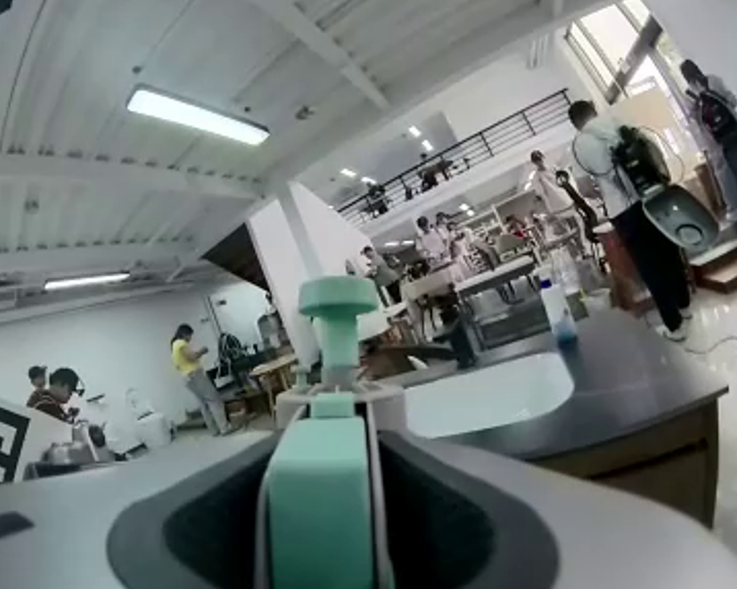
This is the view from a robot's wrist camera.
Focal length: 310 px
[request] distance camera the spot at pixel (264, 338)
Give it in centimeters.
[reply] 519 cm or so.
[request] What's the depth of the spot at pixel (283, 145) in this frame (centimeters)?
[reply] Approximately 309 cm.
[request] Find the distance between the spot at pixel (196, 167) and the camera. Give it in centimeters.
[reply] It's about 275 cm away.
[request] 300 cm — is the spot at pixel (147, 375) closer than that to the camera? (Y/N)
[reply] N
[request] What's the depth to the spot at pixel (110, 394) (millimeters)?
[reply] Roughly 3832 mm from the viewpoint.
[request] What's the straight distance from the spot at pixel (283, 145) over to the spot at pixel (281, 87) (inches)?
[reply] Somewhere around 36 in.
